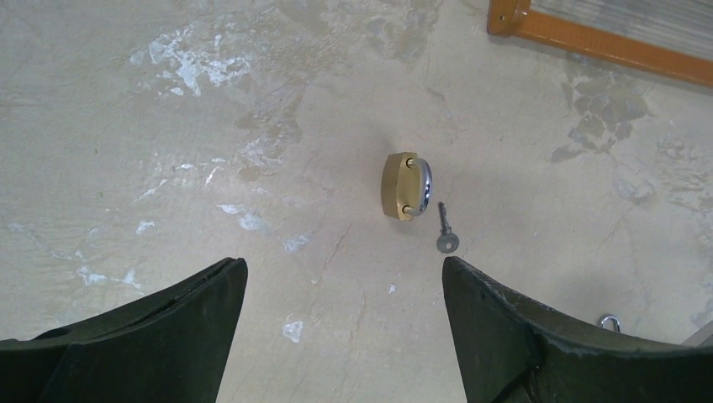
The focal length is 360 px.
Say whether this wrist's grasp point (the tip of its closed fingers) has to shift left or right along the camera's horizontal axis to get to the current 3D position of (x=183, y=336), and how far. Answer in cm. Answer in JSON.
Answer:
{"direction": "left", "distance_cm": 4.0}

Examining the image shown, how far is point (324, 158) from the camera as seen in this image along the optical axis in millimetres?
279

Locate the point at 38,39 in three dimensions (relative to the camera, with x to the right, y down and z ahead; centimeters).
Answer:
(-21.1, -10.8, 23.4)

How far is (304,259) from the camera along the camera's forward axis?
28.1cm

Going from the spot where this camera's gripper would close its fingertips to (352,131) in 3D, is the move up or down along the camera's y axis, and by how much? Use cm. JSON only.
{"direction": "up", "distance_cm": 8.2}

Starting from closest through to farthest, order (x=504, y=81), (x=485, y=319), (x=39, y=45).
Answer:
(x=485, y=319) → (x=39, y=45) → (x=504, y=81)

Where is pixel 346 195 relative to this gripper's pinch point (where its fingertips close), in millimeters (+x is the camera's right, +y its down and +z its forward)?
(-4, -33, 136)

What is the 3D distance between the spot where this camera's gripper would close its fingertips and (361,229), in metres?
0.14

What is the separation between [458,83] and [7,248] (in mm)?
346

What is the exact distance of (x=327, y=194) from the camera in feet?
0.92

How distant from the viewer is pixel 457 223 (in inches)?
12.05

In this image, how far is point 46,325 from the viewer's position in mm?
246

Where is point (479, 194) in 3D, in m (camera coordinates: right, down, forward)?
(0.101, -0.009, 0.309)

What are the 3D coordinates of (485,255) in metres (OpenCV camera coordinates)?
(0.107, 0.044, 0.314)

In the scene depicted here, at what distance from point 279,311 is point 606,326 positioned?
12.22 inches

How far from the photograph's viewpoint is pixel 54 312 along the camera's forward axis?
247mm

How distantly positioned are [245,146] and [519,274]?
0.840ft

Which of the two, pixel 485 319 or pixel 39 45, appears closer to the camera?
pixel 485 319

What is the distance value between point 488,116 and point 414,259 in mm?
137

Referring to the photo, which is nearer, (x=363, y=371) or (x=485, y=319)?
(x=485, y=319)

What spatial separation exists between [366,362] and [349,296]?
0.06m

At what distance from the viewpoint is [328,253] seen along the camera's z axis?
284 millimetres

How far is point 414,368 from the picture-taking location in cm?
30.7

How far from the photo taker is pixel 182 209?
26.0cm

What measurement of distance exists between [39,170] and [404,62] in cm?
27.0

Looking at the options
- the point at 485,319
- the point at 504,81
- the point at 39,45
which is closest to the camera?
the point at 485,319

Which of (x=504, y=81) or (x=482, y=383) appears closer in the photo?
(x=482, y=383)
